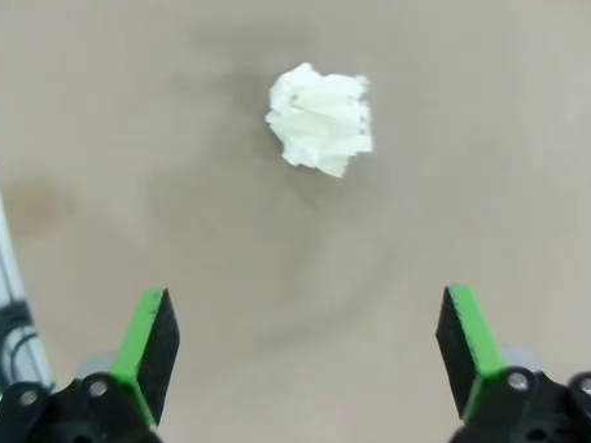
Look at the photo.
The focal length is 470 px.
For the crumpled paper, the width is 2.7 inches.
